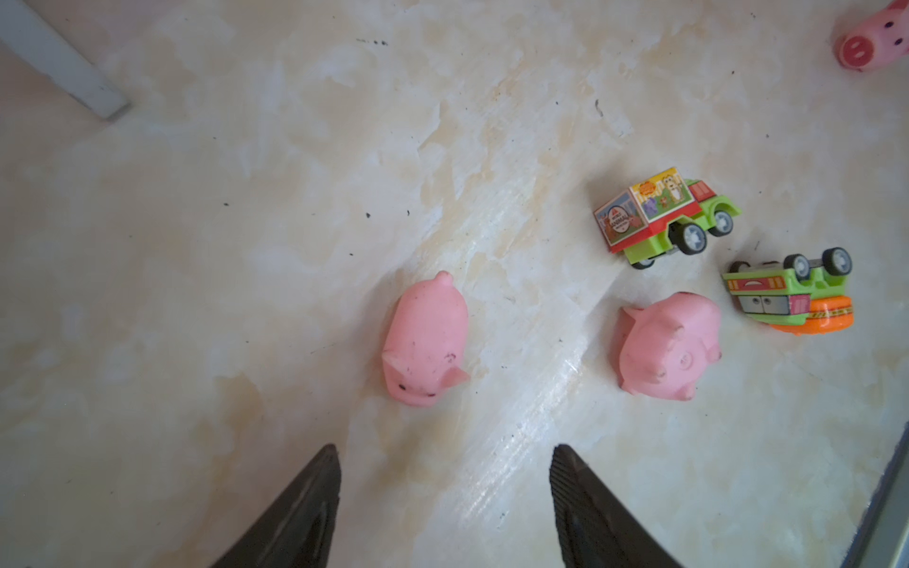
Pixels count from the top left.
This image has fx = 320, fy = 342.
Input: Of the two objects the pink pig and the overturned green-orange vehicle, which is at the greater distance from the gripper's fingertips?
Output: the overturned green-orange vehicle
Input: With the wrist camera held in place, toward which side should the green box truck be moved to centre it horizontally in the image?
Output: left
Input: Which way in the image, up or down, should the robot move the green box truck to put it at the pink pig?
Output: down
